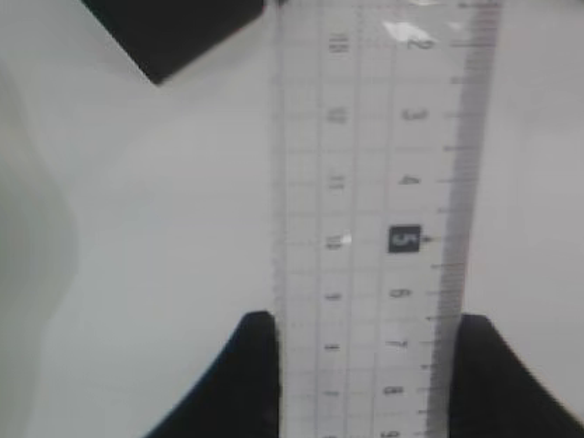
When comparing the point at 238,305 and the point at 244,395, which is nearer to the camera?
the point at 244,395

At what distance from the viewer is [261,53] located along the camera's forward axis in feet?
0.903

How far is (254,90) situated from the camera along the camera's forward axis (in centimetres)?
27.5

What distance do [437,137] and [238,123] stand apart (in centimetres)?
18.3

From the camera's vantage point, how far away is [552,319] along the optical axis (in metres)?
0.267

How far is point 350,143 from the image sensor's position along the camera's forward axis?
0.099 meters

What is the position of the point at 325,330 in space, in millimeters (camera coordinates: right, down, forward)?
(6, 18, 114)

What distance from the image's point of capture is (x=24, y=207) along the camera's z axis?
0.273 metres

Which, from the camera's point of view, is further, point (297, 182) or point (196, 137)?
point (196, 137)

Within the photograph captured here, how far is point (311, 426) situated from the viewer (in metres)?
0.122

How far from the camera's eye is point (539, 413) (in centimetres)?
8.4

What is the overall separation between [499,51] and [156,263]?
161mm

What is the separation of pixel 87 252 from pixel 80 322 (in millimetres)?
26

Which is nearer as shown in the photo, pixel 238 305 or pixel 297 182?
pixel 297 182

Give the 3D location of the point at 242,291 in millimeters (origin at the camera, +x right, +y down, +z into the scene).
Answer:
(-19, 28, 270)

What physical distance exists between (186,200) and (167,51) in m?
0.058

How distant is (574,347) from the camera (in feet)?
0.873

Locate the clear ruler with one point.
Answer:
(380, 223)
